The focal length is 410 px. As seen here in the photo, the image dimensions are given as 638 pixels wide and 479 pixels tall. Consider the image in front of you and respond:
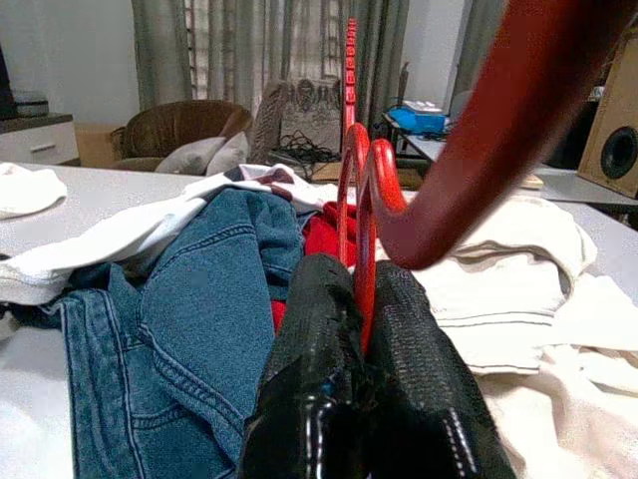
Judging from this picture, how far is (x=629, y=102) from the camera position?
86.0 centimetres

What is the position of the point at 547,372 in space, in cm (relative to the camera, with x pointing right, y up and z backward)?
(12.8, -7.5, -22.2)

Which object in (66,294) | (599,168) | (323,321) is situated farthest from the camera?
(599,168)

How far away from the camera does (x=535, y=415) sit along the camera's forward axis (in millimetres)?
219

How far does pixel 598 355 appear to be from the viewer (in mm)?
265

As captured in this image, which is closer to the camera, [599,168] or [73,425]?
[73,425]

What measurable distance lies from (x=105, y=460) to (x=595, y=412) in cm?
26.0

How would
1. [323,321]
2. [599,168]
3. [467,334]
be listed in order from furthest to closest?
[599,168] > [467,334] > [323,321]

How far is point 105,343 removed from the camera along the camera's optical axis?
264mm

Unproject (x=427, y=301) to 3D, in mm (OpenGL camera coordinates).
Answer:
(20, -12, -75)

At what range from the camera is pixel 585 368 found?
0.25 metres

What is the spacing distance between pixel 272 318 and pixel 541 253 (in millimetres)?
199

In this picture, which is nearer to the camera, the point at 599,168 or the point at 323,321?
the point at 323,321

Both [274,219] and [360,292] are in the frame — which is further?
[274,219]

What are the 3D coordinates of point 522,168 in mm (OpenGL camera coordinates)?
(23, 8, -44)

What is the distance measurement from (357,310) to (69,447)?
0.793 ft

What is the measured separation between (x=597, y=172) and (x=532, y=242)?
31.96 inches

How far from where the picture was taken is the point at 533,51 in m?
0.04

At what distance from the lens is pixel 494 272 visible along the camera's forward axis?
0.27m

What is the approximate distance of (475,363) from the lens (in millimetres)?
196

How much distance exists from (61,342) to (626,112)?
1.09 m

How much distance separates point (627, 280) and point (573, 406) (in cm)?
32.9

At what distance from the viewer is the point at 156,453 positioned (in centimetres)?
20.3
